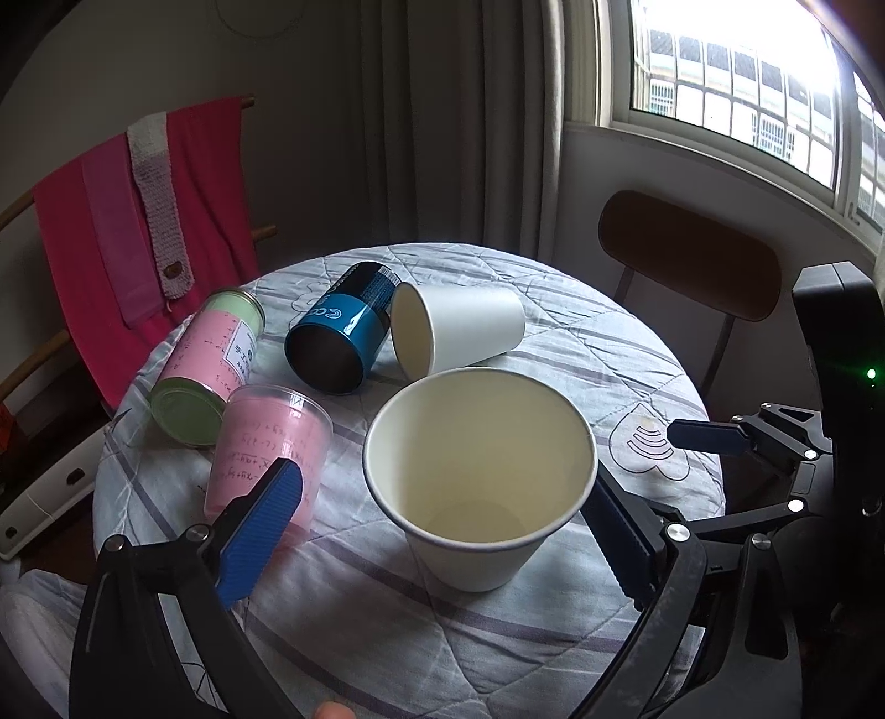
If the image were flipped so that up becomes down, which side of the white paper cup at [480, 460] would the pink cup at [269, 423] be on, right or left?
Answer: Left.
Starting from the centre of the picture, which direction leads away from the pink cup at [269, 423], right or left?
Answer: Right.
